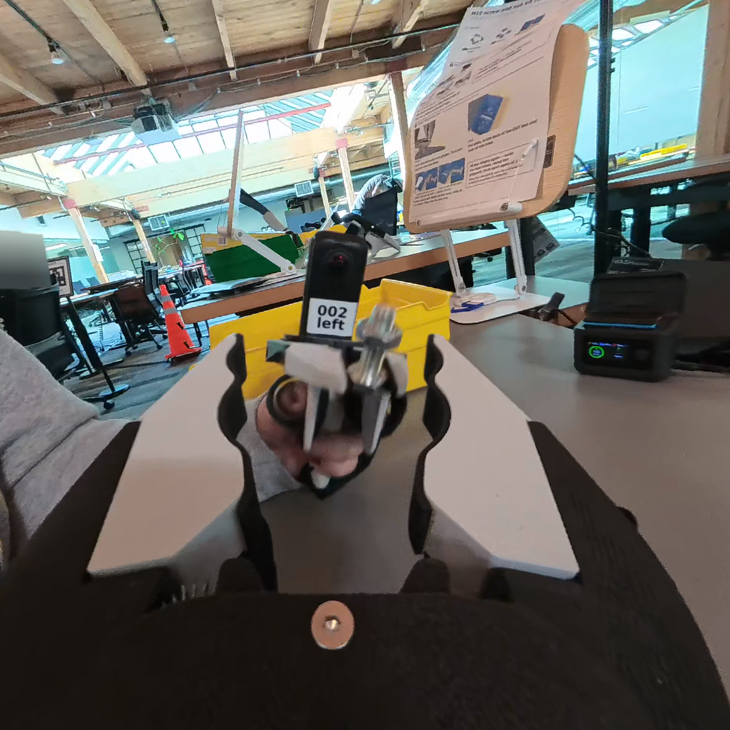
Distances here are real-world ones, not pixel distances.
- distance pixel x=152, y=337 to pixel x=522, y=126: 4.83 metres
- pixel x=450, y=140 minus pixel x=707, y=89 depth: -1.50 metres
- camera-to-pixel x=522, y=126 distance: 0.57 metres
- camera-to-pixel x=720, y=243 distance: 1.97 metres
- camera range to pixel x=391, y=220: 2.43 metres
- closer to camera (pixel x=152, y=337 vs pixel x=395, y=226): pixel x=395, y=226
